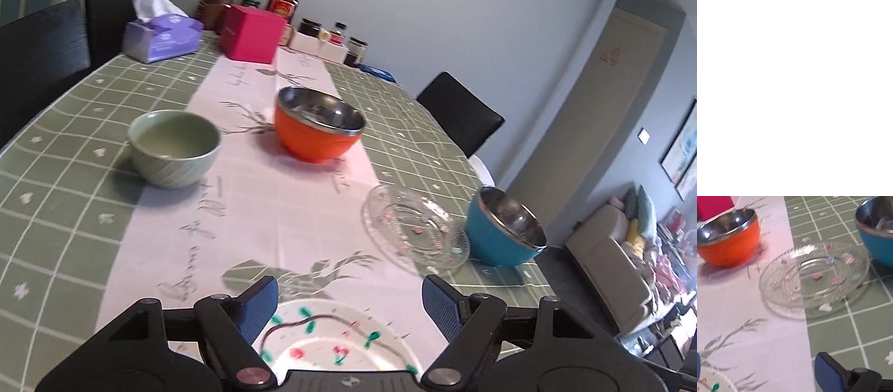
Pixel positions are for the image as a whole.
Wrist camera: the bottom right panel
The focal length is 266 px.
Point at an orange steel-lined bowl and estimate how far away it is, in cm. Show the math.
Pixel: (727, 242)
Endpoints: (699, 255), (760, 225)
Size in pixels = sqrt((760 - 699)^2 + (255 - 225)^2) = 68 px
Real size ≈ 11.4 cm
Depth = focal length * real size / size in pixels = 266 * 11.4 / 68 = 44.6 cm
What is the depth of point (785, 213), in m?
0.599
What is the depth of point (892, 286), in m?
0.280
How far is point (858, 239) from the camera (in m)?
0.391
